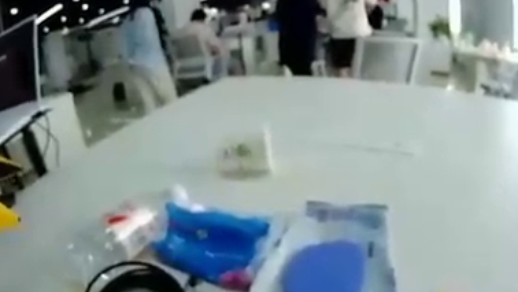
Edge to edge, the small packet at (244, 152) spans 8.2 cm.
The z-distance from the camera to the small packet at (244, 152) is 42.7 cm.
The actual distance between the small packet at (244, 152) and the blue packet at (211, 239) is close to 15.9 cm.
